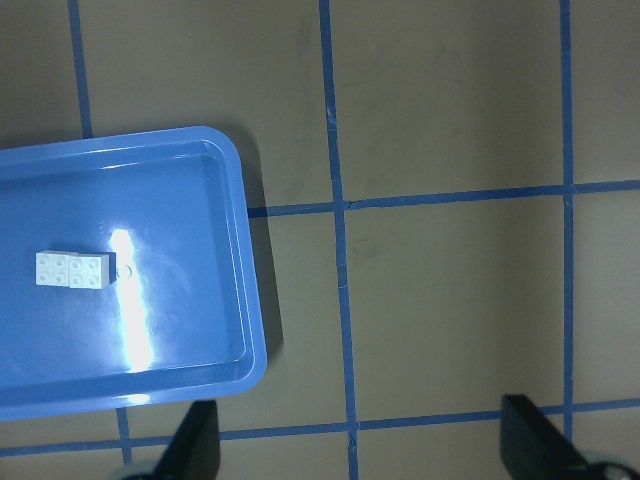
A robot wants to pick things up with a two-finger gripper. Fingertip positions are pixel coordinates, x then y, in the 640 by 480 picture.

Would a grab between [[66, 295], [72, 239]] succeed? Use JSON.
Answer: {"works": true}

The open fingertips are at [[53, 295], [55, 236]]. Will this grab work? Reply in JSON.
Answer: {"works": true}

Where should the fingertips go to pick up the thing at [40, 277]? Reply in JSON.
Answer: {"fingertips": [[75, 293], [76, 241]]}

